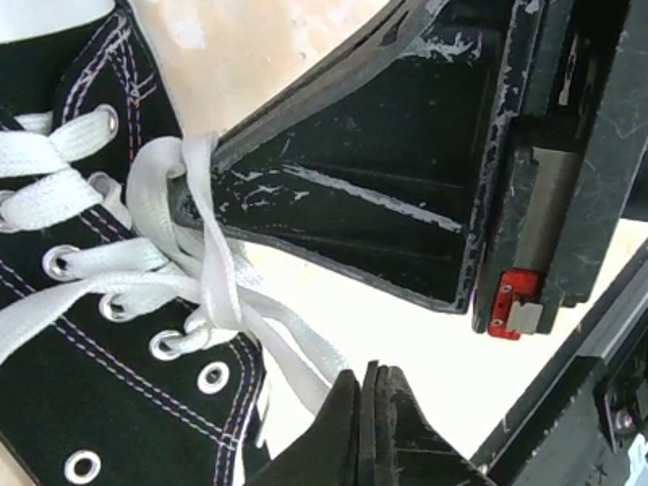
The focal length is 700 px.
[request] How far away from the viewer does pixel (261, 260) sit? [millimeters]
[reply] 258 mm.
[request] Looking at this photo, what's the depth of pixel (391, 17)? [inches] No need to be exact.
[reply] 6 in.
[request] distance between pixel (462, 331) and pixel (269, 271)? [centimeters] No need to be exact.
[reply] 14 cm.
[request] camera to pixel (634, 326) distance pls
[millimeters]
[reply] 500 mm.
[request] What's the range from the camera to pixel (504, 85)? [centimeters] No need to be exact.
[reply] 13 cm.
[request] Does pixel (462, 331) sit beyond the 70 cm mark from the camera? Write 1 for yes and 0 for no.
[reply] 0
